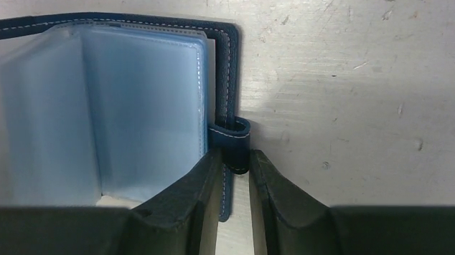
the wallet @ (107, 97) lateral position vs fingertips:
Left by 0.063 metres
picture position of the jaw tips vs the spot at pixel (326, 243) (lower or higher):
Higher
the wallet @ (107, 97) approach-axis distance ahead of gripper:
0.025 metres
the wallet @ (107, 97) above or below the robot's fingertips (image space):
Above
